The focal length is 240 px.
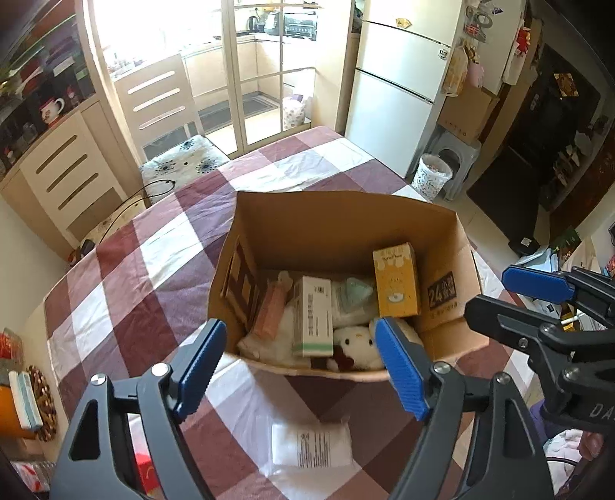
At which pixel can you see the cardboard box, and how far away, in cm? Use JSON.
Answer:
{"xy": [346, 227], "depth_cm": 24.6}

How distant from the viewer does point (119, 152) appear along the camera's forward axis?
0.731m

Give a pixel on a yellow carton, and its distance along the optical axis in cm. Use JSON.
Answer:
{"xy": [396, 281], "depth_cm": 24.9}

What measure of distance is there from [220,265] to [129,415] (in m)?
0.302

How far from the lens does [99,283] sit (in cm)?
31.8

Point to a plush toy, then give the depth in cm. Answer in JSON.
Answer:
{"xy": [356, 346], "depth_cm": 25.2}

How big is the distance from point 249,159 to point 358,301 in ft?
1.253

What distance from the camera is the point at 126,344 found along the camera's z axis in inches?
10.79

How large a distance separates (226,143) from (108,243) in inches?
62.90

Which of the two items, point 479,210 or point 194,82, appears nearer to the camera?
point 194,82

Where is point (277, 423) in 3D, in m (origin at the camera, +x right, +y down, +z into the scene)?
(-0.031, 0.208, 0.244)

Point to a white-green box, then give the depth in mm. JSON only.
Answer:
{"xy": [313, 315], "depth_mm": 252}

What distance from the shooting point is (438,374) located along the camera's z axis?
6.8 centimetres

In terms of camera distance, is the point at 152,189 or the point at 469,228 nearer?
the point at 152,189

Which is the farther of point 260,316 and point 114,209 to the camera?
point 114,209

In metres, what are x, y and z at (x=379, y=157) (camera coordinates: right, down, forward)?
(0.551, -0.703, 1.499)

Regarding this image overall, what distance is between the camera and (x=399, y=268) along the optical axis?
0.248 metres

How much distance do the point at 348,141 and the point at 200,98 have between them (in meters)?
1.071

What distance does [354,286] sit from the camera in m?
0.273

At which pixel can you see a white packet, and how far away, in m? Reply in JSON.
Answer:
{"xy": [311, 446], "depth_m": 0.206}

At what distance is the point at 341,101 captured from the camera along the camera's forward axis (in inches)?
54.73

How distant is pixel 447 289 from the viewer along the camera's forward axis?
215mm
